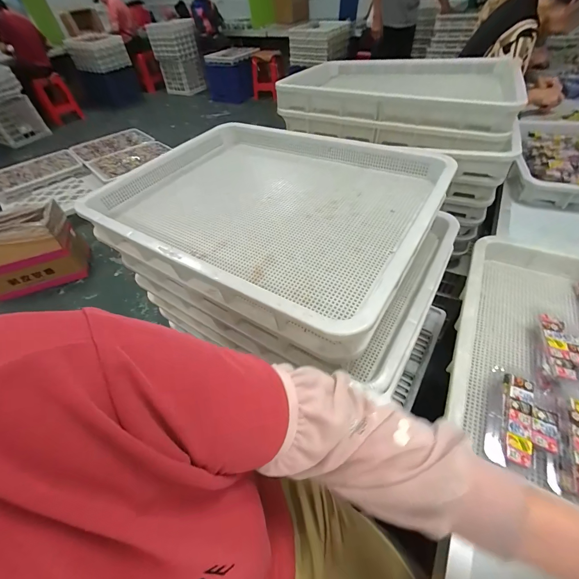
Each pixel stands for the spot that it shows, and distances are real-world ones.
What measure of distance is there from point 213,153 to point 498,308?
76.6cm

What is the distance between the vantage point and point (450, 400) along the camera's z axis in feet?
1.280

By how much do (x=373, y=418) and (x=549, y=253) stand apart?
1.858 feet

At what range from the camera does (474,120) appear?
2.181 ft

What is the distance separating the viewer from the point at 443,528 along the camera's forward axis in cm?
22.2

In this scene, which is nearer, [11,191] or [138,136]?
[11,191]

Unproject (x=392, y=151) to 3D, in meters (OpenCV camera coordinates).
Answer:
(0.224, -0.301, 0.601)

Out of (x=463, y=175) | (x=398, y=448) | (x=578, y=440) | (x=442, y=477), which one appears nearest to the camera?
(x=442, y=477)

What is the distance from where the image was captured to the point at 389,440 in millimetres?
244

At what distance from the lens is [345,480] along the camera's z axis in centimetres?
25.8

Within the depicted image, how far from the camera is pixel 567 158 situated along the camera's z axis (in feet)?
2.574

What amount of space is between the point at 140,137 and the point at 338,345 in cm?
261.1

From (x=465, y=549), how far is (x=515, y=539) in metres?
0.177

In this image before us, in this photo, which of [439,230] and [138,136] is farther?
[138,136]

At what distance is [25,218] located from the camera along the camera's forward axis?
1.299 metres

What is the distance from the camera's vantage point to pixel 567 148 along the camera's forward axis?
824 mm

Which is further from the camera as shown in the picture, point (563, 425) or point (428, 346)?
point (428, 346)

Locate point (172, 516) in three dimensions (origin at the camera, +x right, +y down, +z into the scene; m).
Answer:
(-0.067, 0.130, 0.158)

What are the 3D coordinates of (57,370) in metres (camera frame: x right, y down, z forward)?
(-0.099, 0.034, 0.118)

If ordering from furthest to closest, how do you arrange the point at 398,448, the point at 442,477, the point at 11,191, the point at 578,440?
1. the point at 11,191
2. the point at 578,440
3. the point at 398,448
4. the point at 442,477

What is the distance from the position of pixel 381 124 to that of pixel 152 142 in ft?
6.966

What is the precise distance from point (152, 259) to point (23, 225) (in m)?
1.284

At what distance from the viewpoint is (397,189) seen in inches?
21.67
